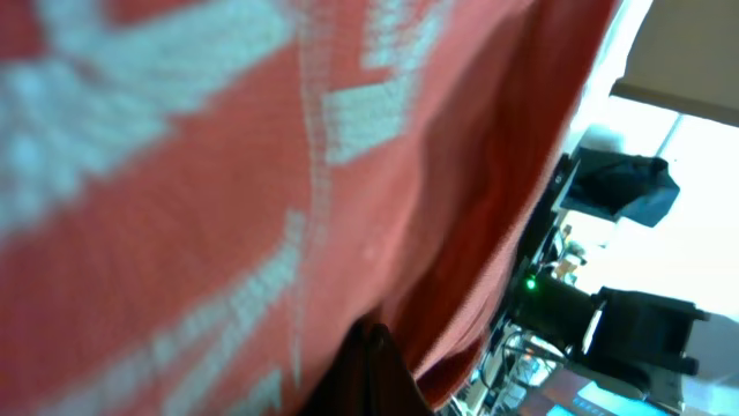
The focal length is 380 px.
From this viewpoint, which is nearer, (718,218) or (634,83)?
(634,83)

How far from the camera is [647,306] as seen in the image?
1.059 ft

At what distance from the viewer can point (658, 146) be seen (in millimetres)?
3168

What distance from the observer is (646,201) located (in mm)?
3296

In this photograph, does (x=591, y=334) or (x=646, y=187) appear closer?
(x=591, y=334)

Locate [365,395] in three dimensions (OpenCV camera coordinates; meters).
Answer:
(-0.001, 0.033, 0.065)

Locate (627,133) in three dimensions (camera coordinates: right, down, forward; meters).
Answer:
(2.285, -0.670, 3.311)

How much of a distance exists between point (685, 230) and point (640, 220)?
34.7 cm

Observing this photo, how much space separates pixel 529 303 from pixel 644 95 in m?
0.703

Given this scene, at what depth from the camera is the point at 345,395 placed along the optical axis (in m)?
0.060

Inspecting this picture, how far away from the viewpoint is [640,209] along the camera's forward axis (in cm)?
335.5

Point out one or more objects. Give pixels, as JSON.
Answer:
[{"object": "shirt", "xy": [174, 173]}]

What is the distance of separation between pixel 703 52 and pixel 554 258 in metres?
0.678

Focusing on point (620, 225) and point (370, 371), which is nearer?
point (370, 371)

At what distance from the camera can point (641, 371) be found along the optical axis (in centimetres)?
30.7

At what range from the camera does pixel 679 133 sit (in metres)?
3.001

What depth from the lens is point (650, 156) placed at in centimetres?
322.8

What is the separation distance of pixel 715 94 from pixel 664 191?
10.026 feet
